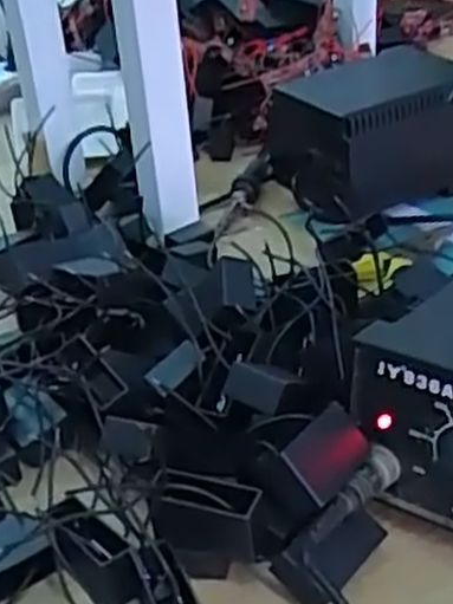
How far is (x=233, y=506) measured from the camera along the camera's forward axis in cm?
38.1

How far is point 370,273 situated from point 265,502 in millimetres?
265

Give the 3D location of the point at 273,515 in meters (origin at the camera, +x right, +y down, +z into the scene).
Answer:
(0.021, 0.094, 0.404)

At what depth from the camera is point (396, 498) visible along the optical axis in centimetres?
41.4

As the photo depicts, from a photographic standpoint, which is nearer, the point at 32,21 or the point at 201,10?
the point at 201,10

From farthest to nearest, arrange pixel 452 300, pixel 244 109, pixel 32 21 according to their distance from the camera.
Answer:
pixel 32 21 → pixel 244 109 → pixel 452 300

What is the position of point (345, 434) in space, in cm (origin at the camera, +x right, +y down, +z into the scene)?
(5.3, 5.9, 41.1)

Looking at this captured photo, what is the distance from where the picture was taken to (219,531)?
38.4 cm

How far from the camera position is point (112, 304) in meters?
0.540

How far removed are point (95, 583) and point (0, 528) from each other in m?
0.049

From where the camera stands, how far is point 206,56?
0.894 m

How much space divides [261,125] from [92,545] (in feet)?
1.736

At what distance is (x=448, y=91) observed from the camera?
0.713m

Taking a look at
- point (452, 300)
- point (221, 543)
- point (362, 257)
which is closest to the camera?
point (221, 543)

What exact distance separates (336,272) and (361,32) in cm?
45.4

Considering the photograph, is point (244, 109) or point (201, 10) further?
point (201, 10)

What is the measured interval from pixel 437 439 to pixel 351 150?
342mm

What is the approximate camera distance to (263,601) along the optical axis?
1.288 feet

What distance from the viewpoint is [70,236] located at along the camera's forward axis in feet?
2.001

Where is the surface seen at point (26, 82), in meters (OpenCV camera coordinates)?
(-0.202, -0.222, 0.998)

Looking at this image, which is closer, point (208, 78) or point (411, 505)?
point (411, 505)

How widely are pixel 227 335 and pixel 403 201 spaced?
0.318 m

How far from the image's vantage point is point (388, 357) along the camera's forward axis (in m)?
0.391
